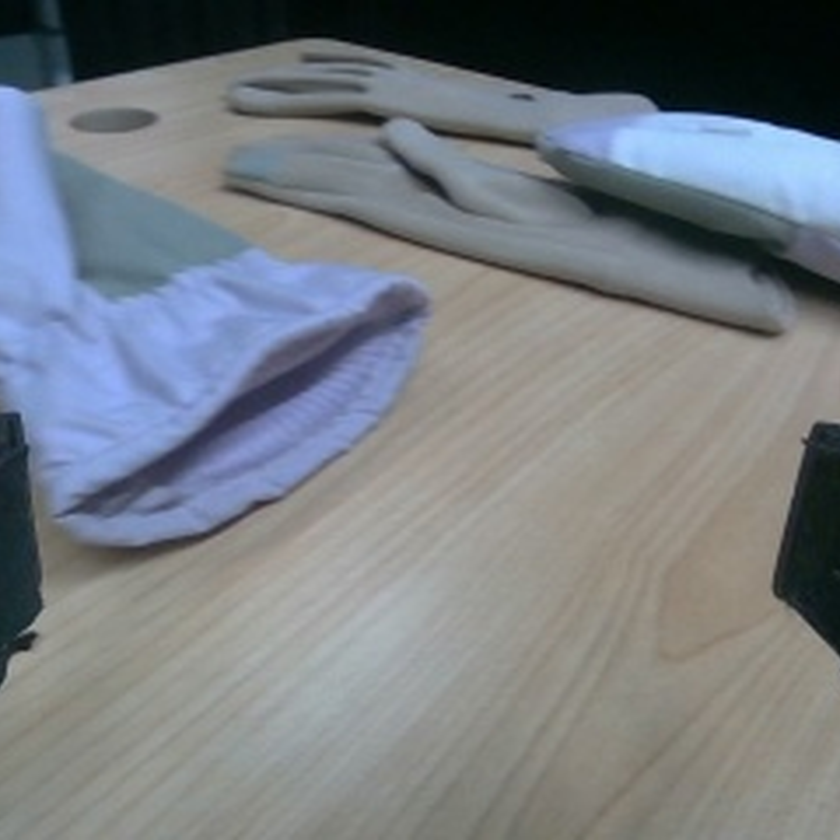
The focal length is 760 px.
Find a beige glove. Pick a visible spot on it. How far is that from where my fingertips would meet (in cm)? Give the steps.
Where the fingertips would meet: pixel (400, 471), depth ~ 11.4 cm
Beige glove: pixel (491, 215), depth ~ 31.1 cm
Ahead = object depth - fingertip depth = 31.1 - 11.4 = 19.7 cm
Right of the fingertips ~ 5.4 cm
Down from the fingertips ~ -9.2 cm
Distance = sqrt(ahead**2 + right**2 + down**2) = sqrt(19.7**2 + 5.4**2 + (-9.2)**2) = 22.4 cm
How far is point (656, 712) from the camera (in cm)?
14.7
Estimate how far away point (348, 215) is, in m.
0.326
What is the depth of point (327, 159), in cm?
34.1
